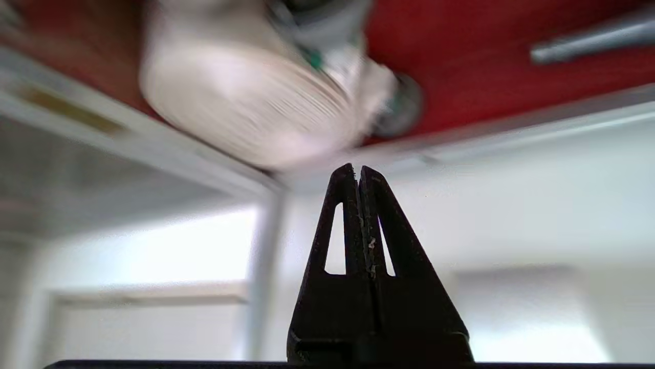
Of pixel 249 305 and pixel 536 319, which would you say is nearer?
pixel 536 319

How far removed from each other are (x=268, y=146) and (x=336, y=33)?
0.217 m

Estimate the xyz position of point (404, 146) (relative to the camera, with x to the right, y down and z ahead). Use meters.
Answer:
(0.106, -0.056, 0.481)

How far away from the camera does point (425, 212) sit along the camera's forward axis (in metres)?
0.489

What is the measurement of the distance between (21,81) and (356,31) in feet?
0.959

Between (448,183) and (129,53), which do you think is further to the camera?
(448,183)

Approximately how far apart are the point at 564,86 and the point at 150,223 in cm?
80.4

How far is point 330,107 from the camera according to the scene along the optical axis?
41.1 cm

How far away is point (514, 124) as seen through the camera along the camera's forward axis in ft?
1.361

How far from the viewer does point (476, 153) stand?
44.4cm

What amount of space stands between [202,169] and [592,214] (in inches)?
19.68

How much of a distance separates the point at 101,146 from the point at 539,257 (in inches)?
21.23

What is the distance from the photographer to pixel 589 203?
1.337ft

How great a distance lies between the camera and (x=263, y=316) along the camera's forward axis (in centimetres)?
60.4

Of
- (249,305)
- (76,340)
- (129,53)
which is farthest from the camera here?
(76,340)

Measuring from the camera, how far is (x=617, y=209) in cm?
39.3

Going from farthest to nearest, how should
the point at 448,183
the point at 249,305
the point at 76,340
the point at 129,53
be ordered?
the point at 76,340, the point at 249,305, the point at 448,183, the point at 129,53

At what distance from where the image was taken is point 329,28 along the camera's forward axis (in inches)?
12.31

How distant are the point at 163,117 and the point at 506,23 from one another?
467 millimetres

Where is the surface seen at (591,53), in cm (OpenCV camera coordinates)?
(32.1, -16.3, 40.9)

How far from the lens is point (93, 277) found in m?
0.819

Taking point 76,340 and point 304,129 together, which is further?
point 76,340

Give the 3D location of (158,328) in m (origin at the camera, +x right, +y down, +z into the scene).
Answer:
(-0.371, 0.307, 0.718)
